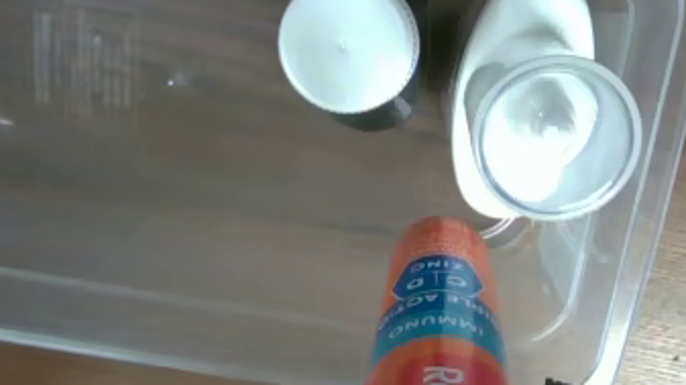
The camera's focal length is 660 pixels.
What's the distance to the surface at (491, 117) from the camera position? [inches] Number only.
4.8

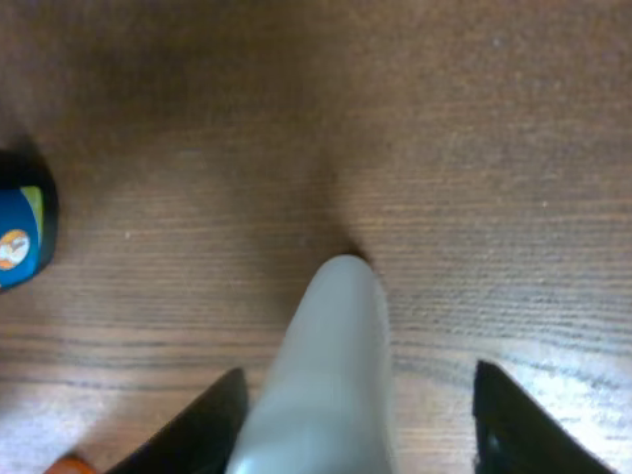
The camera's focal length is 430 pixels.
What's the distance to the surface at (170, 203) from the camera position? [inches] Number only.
6.5

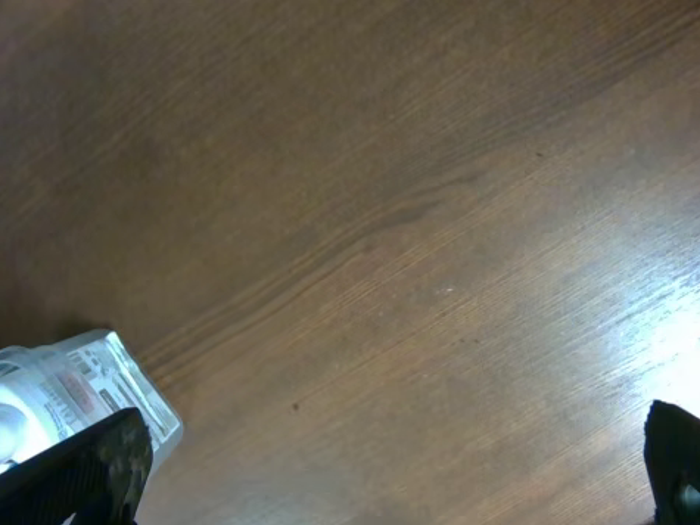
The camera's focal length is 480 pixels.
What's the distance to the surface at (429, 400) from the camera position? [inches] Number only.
14.8

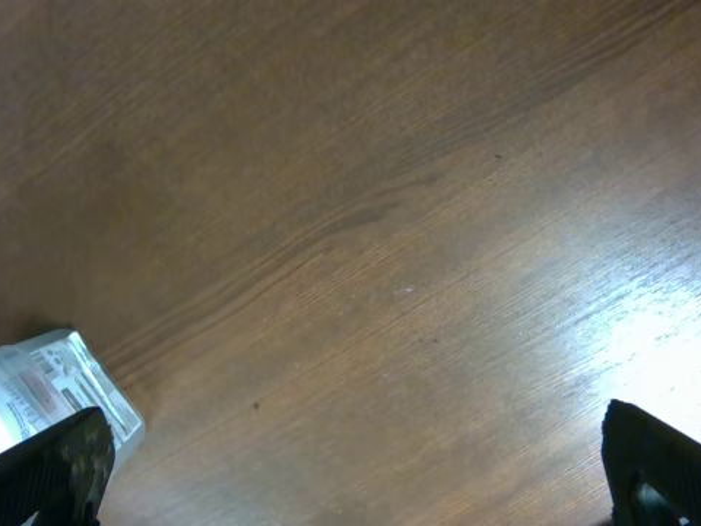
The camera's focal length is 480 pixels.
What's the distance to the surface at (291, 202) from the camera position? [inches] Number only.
14.2

